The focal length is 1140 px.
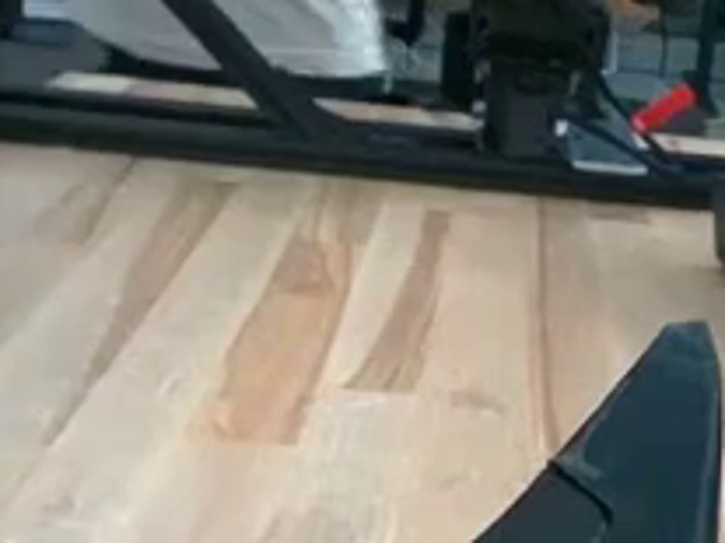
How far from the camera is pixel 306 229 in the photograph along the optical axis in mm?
681

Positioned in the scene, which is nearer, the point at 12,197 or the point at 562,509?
the point at 562,509

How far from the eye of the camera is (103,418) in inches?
19.03

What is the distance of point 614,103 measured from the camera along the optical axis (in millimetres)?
754

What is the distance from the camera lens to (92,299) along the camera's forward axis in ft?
1.91

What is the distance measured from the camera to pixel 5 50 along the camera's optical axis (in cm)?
93.4

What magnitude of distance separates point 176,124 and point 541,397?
1.264 feet

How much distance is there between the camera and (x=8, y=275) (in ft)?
1.98

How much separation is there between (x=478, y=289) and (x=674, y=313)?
0.10 metres

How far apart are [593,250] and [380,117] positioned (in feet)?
0.80

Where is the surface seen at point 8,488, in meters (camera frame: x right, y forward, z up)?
(-0.116, 0.438, -0.073)

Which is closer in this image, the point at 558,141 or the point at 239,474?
the point at 239,474

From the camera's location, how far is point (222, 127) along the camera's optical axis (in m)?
0.80

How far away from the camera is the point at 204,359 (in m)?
0.53

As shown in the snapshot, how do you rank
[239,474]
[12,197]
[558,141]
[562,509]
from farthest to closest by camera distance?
[558,141], [12,197], [239,474], [562,509]

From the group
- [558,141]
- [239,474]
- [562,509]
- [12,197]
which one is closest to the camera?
[562,509]

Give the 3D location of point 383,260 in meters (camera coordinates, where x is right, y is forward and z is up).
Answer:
(0.014, 0.642, 0.006)

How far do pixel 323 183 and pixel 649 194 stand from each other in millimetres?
213

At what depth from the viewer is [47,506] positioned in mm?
429

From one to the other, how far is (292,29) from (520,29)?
0.30 m

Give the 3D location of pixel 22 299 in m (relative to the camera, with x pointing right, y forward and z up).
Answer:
(-0.150, 0.578, -0.011)

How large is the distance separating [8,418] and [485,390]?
0.19 metres
